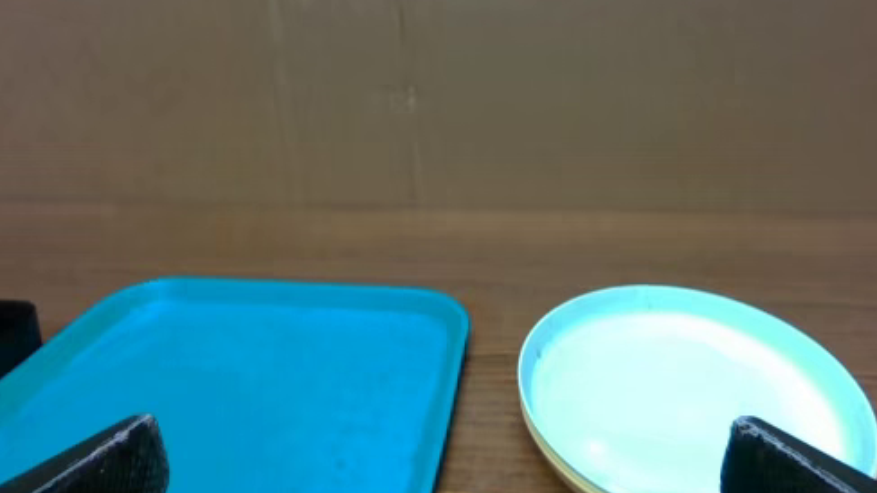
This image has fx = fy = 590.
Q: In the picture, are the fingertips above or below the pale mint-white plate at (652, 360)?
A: below
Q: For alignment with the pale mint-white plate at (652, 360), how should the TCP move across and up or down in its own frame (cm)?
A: right 13.5 / down 16.0
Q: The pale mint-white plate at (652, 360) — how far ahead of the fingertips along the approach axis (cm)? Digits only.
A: 23.8
